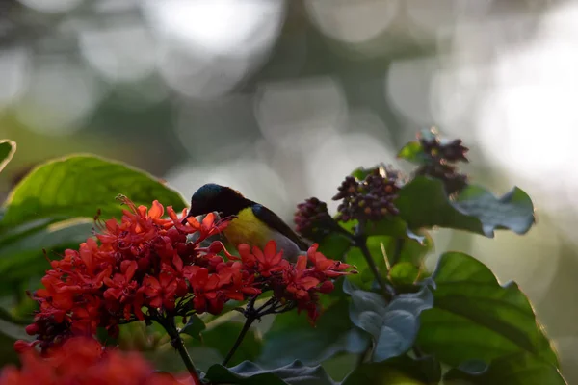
Seen from the camera, the red inflorescence near (163, 276) lies at a depth of 62 centimeters.
Seen from the camera, the spot at (146, 189) lies at a depth of 81 centimeters.
Seen from the camera, the bird lies at a depth of 75 centimeters.
Seen from the camera, the flower stem near (370, 260) lies at a depth of 76 centimeters.
Seen from the camera, the green leaf near (479, 316) lies at a depth of 76 centimeters.
Seen from the camera, the spot at (365, 200) lies at a depth of 74 centimeters.
The z-distance from the camera to the spot at (417, 200) is 77 centimeters.
The spot at (425, 217) sits 78 centimeters from the camera.
